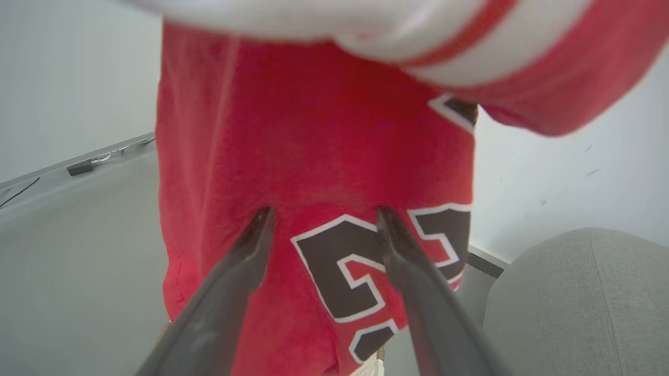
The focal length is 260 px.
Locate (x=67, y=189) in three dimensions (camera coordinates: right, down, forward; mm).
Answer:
(-755, -50, 680)

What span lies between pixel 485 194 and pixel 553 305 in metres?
0.31

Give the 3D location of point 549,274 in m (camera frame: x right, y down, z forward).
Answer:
(0.317, 0.101, 0.369)

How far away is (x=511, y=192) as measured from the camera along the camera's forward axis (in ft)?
1.82

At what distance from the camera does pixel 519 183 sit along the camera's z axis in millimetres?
537

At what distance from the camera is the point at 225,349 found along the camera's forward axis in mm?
63

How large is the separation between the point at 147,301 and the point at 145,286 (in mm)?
39

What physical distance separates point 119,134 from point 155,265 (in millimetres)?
426

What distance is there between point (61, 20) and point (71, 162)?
0.34 metres

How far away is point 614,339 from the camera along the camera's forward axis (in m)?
0.24

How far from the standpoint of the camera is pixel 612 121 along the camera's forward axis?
1.329 ft

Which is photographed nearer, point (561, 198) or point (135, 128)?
point (561, 198)

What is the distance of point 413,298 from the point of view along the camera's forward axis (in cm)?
7.3

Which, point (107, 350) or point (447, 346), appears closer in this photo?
point (447, 346)

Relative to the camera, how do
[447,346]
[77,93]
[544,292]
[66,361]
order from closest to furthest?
1. [447,346]
2. [544,292]
3. [66,361]
4. [77,93]

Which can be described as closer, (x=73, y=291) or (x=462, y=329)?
(x=462, y=329)

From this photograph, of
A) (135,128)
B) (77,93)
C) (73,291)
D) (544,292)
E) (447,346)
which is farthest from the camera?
(135,128)

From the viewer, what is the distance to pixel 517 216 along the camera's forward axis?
0.57m

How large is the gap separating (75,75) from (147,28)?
220 mm

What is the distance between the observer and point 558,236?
1.378 ft

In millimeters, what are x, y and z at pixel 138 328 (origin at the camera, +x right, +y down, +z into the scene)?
(-383, 236, 475)

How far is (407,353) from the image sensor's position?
51.5cm
